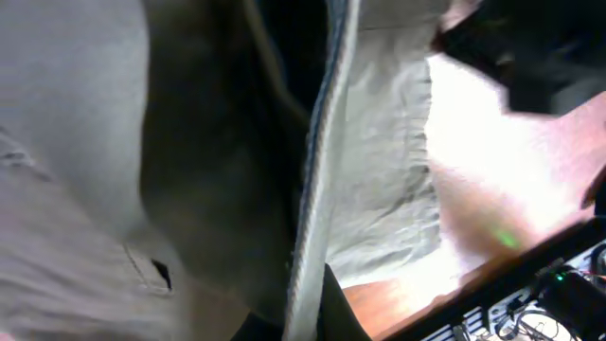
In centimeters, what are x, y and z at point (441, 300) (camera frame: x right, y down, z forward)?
(17.5, 16.6, 39.1)

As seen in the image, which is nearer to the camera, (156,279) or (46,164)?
(46,164)

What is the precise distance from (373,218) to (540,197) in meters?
0.22

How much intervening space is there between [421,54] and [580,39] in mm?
111

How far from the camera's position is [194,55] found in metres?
0.20

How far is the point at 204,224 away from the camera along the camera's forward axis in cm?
24.1

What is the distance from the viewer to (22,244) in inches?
7.97

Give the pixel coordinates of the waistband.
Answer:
(317,162)

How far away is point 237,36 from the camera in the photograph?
20.0 cm

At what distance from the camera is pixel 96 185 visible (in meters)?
0.20

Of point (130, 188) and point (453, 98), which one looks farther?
point (453, 98)

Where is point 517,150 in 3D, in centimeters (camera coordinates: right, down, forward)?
(21.6, -2.1, 31.0)

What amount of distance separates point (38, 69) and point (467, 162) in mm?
335

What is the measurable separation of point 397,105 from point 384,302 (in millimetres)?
235

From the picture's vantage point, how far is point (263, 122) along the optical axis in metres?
0.23

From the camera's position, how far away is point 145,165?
0.695ft

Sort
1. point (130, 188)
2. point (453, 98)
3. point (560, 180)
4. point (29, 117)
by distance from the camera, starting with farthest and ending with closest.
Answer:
point (560, 180) > point (453, 98) > point (130, 188) > point (29, 117)

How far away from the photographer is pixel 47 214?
7.95 inches
